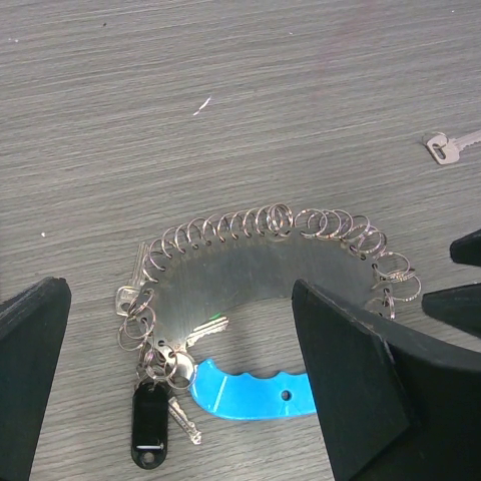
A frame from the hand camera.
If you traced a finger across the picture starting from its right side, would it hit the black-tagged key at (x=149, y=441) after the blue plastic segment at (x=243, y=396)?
yes
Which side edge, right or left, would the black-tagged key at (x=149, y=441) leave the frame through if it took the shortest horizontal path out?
left
